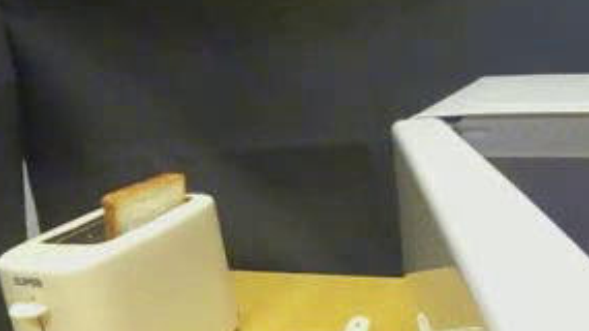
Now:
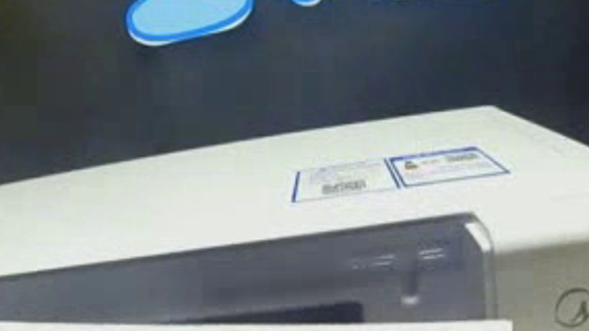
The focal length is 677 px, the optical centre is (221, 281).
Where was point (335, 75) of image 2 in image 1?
out of view
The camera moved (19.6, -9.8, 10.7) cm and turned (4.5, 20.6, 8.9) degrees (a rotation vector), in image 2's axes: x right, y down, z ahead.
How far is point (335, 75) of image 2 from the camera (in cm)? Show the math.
Same point in image 1: out of view, so can't triangulate
Estimated depth ≈ 53.4 cm
